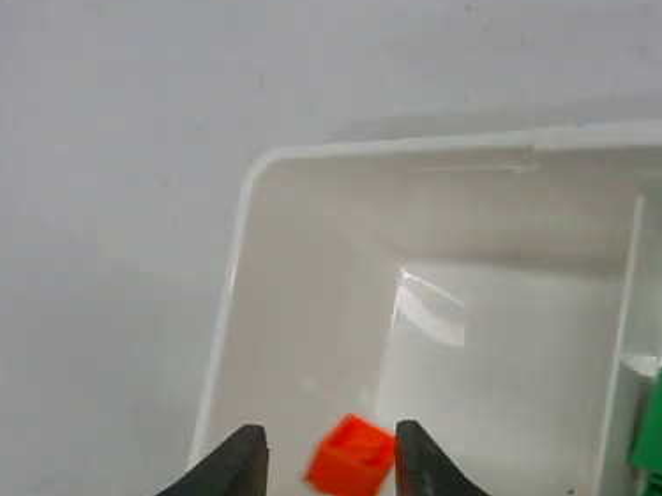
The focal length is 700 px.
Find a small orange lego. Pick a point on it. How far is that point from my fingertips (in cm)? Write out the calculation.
Where the fingertips would meet: pixel (330, 438), depth ~ 14.9 cm
Small orange lego: pixel (353, 461), depth ~ 14.8 cm
Ahead = object depth - fingertip depth = 14.8 - 14.9 = -0.1 cm
Right of the fingertips ~ 0.5 cm
Down from the fingertips ~ 0.5 cm
Distance = sqrt(ahead**2 + right**2 + down**2) = sqrt((-0.1)**2 + 0.5**2 + 0.5**2) = 0.7 cm
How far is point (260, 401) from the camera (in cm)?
24.8
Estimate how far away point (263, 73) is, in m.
0.371
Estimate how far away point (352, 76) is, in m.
0.338
